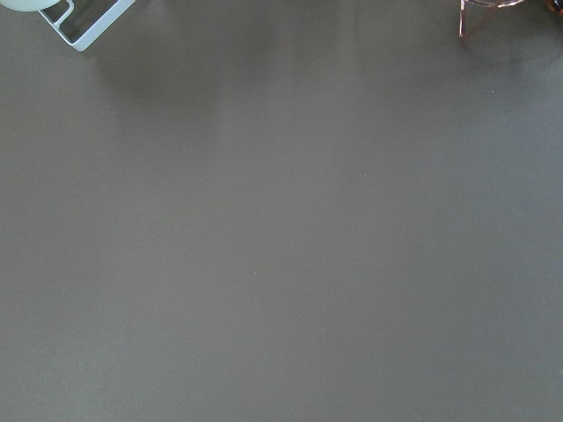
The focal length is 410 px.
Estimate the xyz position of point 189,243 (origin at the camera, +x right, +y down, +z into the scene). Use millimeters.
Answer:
(-76, 26, 337)

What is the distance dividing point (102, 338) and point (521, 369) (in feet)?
1.113

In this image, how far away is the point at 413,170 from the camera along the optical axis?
12.82 inches

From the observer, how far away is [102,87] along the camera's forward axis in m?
0.342

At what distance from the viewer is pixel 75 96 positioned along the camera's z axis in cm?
34.4

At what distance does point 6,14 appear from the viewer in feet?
1.142

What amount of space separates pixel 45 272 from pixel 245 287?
17.1 centimetres

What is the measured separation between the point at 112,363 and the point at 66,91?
0.761 ft

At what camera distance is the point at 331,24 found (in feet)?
1.084

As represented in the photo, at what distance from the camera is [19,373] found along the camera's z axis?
346 millimetres

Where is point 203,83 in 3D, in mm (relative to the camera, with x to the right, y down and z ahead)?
(-64, -107, 337)

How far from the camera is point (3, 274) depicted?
34.7 cm

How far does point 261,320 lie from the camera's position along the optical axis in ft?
1.092

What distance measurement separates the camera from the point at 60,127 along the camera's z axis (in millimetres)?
344

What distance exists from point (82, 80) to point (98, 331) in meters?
0.211

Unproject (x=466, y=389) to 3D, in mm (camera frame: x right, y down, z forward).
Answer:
(146, 140, 322)

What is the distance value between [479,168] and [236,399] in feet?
0.886

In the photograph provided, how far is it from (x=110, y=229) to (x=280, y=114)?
17.1cm
